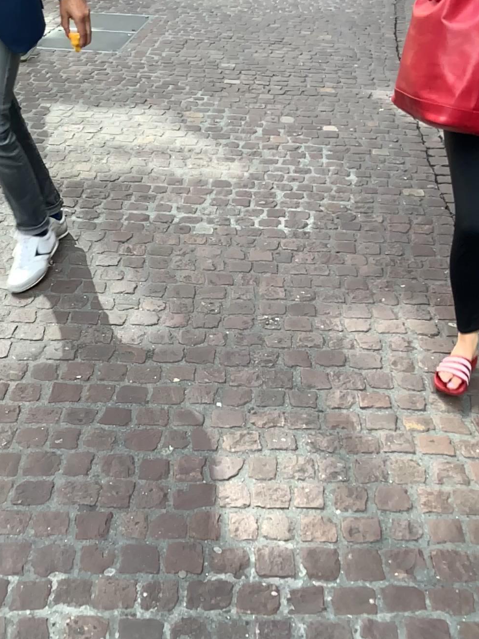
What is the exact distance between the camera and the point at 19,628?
1616mm

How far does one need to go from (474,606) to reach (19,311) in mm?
1730

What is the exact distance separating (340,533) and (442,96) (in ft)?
3.58

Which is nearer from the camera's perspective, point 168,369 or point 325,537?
point 325,537

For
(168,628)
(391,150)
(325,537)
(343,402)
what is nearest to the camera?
(168,628)

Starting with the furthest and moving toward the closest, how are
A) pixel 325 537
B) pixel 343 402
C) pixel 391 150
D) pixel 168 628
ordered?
1. pixel 391 150
2. pixel 343 402
3. pixel 325 537
4. pixel 168 628

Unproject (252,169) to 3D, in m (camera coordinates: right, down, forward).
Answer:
(0.06, -0.74, 3.80)

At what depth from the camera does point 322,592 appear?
1718 millimetres

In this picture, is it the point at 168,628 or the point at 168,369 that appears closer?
the point at 168,628

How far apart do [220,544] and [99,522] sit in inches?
11.8

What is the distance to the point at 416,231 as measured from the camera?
3284 mm

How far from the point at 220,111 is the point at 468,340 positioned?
2670 mm

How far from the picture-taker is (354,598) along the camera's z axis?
170 centimetres

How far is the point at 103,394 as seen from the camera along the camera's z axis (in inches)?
90.0

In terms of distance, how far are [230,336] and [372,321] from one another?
499 millimetres

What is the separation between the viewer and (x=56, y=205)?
9.83ft

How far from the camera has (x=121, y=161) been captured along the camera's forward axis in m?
3.83

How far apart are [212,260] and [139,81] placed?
2403 mm

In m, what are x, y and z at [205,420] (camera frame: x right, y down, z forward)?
(-0.10, 0.29, 2.20)

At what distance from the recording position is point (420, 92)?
1929 millimetres

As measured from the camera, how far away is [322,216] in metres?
3.38

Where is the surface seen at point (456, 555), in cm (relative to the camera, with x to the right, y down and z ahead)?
(51, 55, 182)
